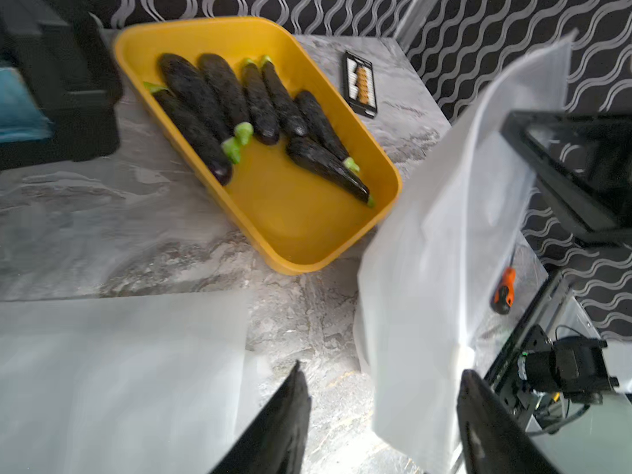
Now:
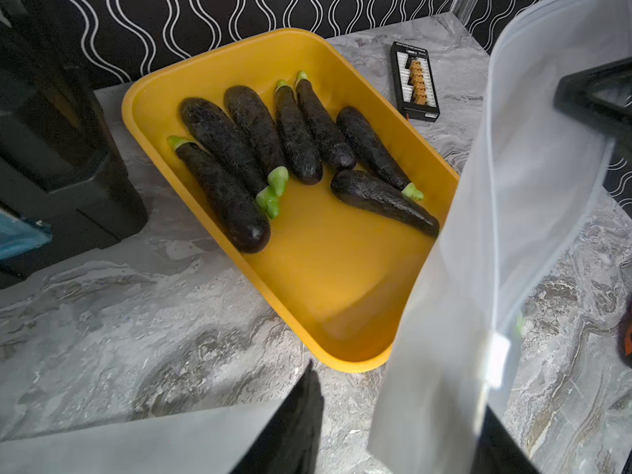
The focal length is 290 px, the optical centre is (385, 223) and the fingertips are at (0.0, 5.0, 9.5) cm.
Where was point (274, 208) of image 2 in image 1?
[237, 155]
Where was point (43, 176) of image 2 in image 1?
[70, 78]
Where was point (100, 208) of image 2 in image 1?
[95, 121]
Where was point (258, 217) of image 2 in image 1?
[224, 159]
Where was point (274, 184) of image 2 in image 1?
[240, 135]
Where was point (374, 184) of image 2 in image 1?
[321, 151]
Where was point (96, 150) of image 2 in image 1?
[109, 72]
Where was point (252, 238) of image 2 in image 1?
[219, 173]
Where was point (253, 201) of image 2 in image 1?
[220, 146]
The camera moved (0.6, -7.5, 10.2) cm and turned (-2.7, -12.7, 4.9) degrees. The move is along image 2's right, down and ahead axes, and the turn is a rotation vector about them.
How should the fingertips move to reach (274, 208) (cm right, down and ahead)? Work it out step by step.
In image 1: (237, 155)
Lens distortion: small, but non-square pixels can throw off triangulation
Depth by eye: about 31.9 cm
Right of the camera = (x - centre x) * depth / focal length = (274 - 385) * 31.9 / 290 = -12.2 cm
Down from the camera = (y - centre y) * depth / focal length = (208 - 223) * 31.9 / 290 = -1.6 cm
From the fingertips = (right, down, depth) - fingertips = (-12.2, -1.6, 31.9) - (0.0, 5.0, 9.5) = (-12.2, -6.6, 22.4) cm
Between the fingers? no
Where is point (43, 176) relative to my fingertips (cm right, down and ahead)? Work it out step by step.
In image 1: (70, 78)
Lens distortion: small
Without the rotation = (70, 78) rotated by (2.7, 12.7, -4.9) degrees = (171, 110)
Parallax in x = 171 - 43 = 128 px
Pixels from centre = 171 - 385 = -214 px
Depth = (focal length * move right - pixels from centre * move ahead) / parallax = (290 * 0.6 - (-214) * 10.2) / 128 = (174 - (-2182.8)) / 128 = 2356.8 / 128 = 18.4 cm
Right of the camera: about -21.8 cm
Down from the camera: about -2.8 cm
From the fingertips = (right, down, depth) - fingertips = (-21.8, -2.8, 18.4) - (0.0, 5.0, 9.5) = (-21.8, -7.8, 8.9) cm
Between the fingers? no
